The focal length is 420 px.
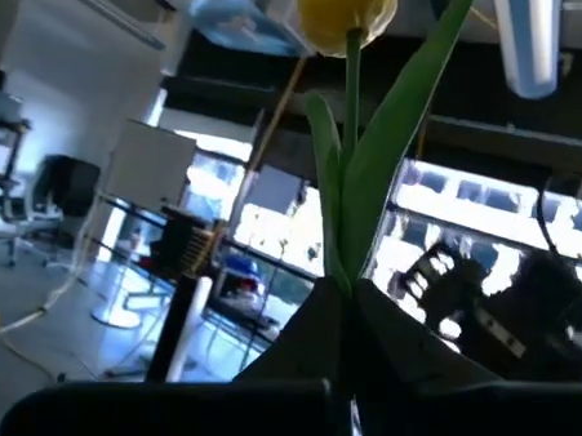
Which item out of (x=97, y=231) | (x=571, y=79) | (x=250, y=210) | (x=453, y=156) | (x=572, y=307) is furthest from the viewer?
(x=97, y=231)

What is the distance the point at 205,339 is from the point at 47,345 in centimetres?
126.0

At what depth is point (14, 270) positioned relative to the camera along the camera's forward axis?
12.840 ft

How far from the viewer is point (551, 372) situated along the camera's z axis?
28.8 cm

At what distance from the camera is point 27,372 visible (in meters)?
2.457

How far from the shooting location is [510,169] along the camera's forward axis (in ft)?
9.466

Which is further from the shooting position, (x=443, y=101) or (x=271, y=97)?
(x=271, y=97)

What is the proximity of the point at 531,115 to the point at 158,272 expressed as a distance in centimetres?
265.8

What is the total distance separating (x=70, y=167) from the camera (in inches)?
175.84

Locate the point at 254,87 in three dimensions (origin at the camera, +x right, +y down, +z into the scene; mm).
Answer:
(-378, -1390, 4475)

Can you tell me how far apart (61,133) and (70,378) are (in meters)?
3.147

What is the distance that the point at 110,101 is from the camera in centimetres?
500.7

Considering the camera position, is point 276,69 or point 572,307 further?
point 276,69

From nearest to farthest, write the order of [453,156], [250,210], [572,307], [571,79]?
[572,307] → [571,79] → [453,156] → [250,210]

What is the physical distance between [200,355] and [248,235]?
1157 mm

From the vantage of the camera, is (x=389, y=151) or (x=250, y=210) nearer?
(x=389, y=151)

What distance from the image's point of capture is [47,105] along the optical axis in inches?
183.12

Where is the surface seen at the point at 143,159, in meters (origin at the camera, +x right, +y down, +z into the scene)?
(-1.571, -0.628, 4.548)

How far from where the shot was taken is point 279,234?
3.790 m

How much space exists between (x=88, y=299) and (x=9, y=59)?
2.725 metres

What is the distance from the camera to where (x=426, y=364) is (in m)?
0.061

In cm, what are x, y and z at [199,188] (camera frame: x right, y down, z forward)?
(-96.0, -30.4, 445.5)

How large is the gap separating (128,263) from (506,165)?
379.4 centimetres
